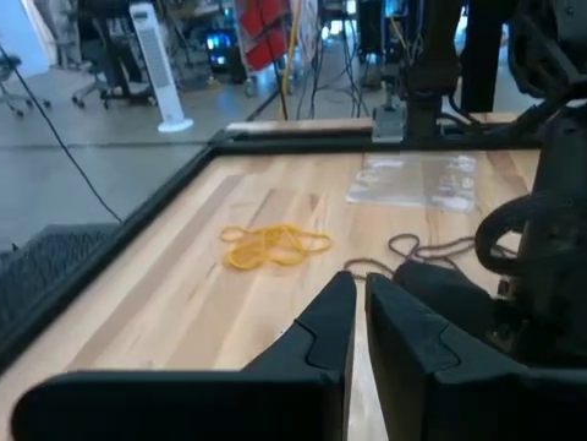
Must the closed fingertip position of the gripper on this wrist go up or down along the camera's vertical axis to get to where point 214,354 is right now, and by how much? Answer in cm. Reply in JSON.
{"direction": "down", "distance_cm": 9.2}

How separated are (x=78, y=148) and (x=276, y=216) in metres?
3.374

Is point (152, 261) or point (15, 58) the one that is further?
point (15, 58)

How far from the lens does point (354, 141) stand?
660mm

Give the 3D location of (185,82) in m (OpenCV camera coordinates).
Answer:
(-1.086, -1.390, 4.114)

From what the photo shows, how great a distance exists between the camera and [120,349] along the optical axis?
14.09 inches

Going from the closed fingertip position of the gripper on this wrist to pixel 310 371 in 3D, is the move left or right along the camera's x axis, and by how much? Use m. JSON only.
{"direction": "left", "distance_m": 0.016}

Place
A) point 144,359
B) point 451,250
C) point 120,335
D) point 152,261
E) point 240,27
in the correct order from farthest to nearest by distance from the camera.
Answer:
point 240,27 > point 152,261 > point 451,250 > point 120,335 > point 144,359

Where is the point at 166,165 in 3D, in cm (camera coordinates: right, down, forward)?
(-85.4, -36.8, 277.2)

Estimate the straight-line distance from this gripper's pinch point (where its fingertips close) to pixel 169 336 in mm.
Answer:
298

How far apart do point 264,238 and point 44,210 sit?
2393 mm

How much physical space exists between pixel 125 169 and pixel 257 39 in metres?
1.629

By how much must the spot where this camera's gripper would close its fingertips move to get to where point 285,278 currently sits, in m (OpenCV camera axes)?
(-0.026, 0.039, 0.301)

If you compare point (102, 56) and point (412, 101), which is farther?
point (102, 56)

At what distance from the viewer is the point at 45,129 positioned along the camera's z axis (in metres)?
3.982

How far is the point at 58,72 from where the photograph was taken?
4613 millimetres

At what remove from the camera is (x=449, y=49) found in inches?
22.24

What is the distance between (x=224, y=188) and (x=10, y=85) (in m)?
5.093

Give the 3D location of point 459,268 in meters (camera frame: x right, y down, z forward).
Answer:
(0.164, 0.048, 0.379)

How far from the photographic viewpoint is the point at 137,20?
302.5cm

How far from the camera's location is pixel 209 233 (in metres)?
0.507

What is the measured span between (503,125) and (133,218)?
57.4cm

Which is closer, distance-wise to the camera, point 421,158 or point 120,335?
point 120,335

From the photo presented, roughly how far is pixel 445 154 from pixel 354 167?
0.484 feet

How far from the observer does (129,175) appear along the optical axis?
270.2cm

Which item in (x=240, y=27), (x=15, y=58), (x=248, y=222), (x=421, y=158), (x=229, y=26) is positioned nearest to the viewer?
(x=248, y=222)

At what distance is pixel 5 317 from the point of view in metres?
0.658
